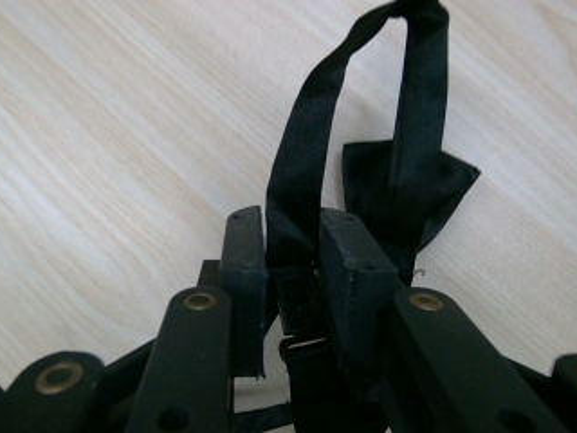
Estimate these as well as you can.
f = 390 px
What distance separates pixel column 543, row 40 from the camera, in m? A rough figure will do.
0.16
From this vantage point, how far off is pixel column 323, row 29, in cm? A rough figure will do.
16
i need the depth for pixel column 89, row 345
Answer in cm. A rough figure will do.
14
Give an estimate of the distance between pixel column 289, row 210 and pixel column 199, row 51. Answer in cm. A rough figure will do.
9
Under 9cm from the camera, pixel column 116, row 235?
No
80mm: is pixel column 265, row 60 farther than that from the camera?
Yes
